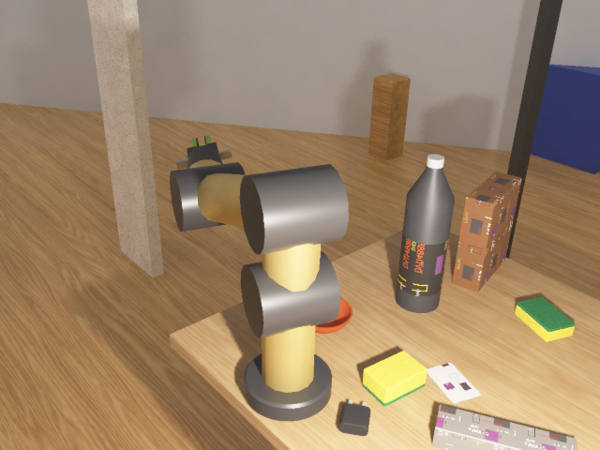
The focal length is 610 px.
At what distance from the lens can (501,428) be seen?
885 millimetres

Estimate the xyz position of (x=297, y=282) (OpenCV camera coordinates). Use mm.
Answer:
(-3, 81, 852)

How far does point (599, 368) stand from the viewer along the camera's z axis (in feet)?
3.490

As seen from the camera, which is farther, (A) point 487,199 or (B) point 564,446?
(A) point 487,199

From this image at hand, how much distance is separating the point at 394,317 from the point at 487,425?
0.328 m

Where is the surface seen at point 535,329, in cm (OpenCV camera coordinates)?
(44.4, 19.7, 114.7)

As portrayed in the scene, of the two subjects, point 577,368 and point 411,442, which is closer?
point 411,442

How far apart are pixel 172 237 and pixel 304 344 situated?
81.92 inches

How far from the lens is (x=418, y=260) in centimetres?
114.6

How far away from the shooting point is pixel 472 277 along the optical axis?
126.2 cm

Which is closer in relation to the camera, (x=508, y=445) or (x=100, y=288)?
(x=508, y=445)

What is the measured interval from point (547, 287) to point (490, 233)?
0.198 metres

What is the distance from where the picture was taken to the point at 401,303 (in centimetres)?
121.0

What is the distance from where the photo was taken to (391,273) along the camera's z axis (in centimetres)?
132.8

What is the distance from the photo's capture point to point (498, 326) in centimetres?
116.5

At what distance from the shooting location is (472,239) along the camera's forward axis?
123.0 cm

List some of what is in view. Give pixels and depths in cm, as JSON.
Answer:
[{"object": "card", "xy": [453, 382], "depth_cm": 102.3}, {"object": "sponge", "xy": [394, 378], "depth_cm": 97.7}, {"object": "bottle", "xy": [425, 239], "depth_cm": 112.3}, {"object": "charger", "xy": [354, 419], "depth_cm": 91.8}]

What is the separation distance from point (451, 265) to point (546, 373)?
36.2 cm
